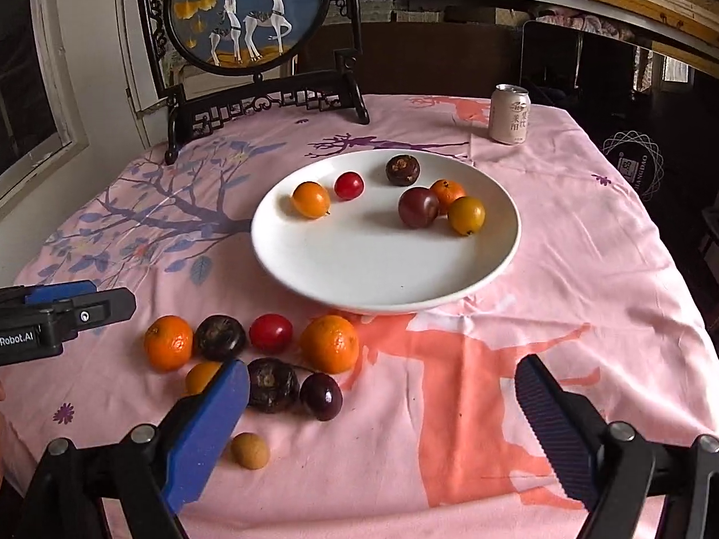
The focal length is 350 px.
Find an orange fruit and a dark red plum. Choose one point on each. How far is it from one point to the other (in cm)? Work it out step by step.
Orange fruit: pixel (311, 198), depth ≈ 35.0 cm
Dark red plum: pixel (419, 208), depth ≈ 32.9 cm
Difference across the image ≈ 10.9 cm
Depth difference = 35.0 − 32.9 = 2.1 cm
Straight-line distance = √(difference across the image² + depth difference²) = √(10.9² + 2.1²) = 11.1 cm
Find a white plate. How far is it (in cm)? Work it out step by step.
Location: (378, 279)
Edges: (250, 231), (522, 231)
Size in pixels = 522 − 250 = 272 px
Physical size ≈ 24.8 cm
Distance from the camera = focal length × physical size / size in pixels = 350 × 24.8 / 272 = 31.9 cm
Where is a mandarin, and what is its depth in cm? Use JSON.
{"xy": [169, 342], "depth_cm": 22.4}
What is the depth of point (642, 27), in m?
0.838
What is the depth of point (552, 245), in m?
0.328
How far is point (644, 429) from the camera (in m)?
0.171
